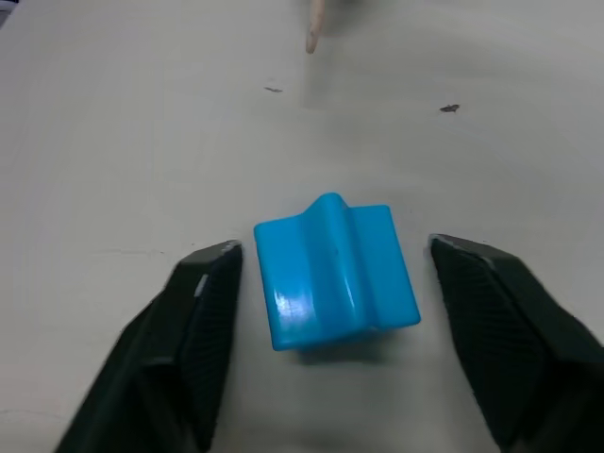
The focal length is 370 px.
is the blue block further away than 5 centimetres from cam -> Yes.
